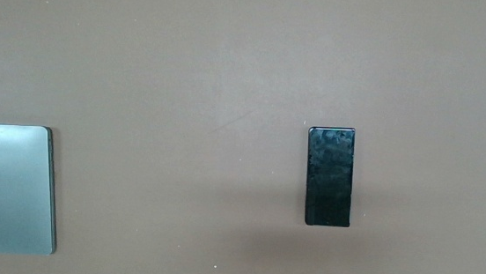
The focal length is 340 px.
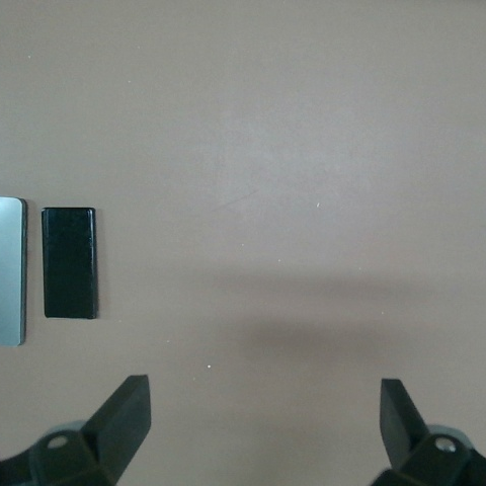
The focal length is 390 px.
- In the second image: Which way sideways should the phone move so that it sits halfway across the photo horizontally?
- Right
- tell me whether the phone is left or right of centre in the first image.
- Right
